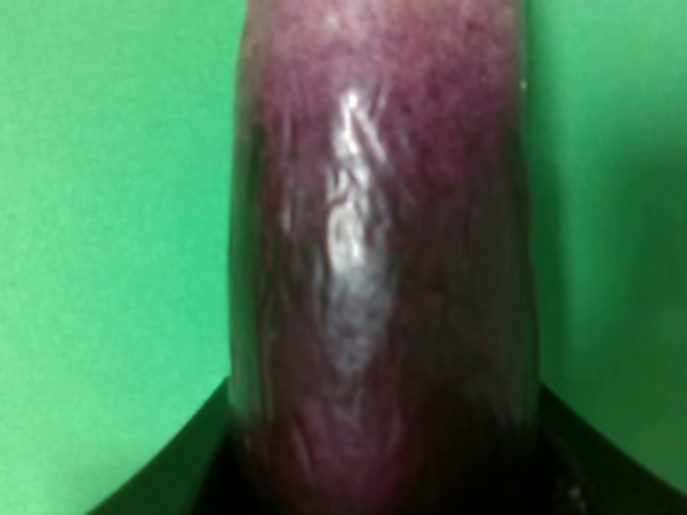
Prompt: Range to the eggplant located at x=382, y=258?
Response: From the lens, the eggplant located at x=382, y=258 is about 3.1 inches away.

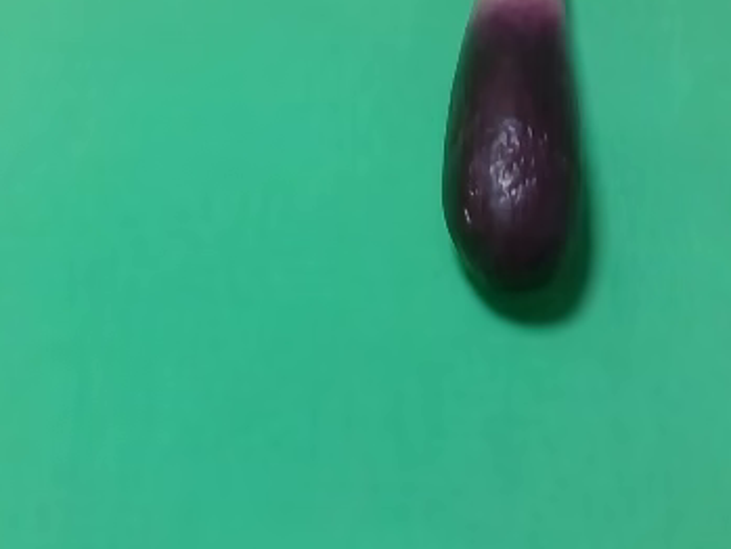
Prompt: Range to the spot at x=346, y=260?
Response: From the lens, the spot at x=346, y=260 is about 16.5 inches away.

